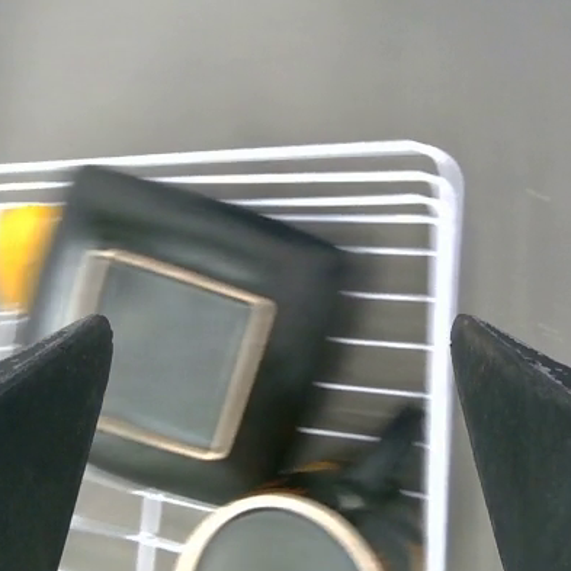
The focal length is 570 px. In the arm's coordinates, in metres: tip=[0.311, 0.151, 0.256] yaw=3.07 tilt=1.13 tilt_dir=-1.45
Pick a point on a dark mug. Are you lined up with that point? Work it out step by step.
Dark mug: at (331, 528)
Spot straight below the gripper: (426, 357)
Gap right in the image ≈ -0.024 m
Gap up in the image ≈ -0.076 m
Image right, in the arm's axes = (cos(yaw), sin(yaw)) = (cos(3.07), sin(3.07)) = (-0.997, 0.072)
Image up, in the arm's axes = (-sin(yaw), cos(yaw)) = (-0.072, -0.997)
Move = gap right · image right + gap up · image up = -0.024 · (-0.997, 0.072) + (-0.076) · (-0.072, -0.997) = (0.029, 0.074) m
Goal = tip + move = (0.311, 0.151) + (0.029, 0.074) = (0.340, 0.225) m
Distance to move = √(0.029² + 0.074²) = 0.079 m
Lined up (within 0.02 m)? 0.079 ≥ 0.02, so no
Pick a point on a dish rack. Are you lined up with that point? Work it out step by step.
Dish rack: at (384, 199)
Spot straight below the gripper: (426, 357)
Gap right in the image ≈ -0.023 m
Gap up in the image ≈ 0.108 m
Image right, in the arm's axes = (cos(yaw), sin(yaw)) = (cos(3.07), sin(3.07)) = (-0.997, 0.072)
Image up, in the arm's axes = (-sin(yaw), cos(yaw)) = (-0.072, -0.997)
Move = gap right · image right + gap up · image up = -0.023 · (-0.997, 0.072) + 0.108 · (-0.072, -0.997) = (0.015, -0.109) m
Goal = tip + move = (0.311, 0.151) + (0.015, -0.109) = (0.326, 0.042) m
Distance to move = √(0.015² + (-0.109)²) = 0.110 m
Lined up (within 0.02 m)? 0.110 ≥ 0.02, so no
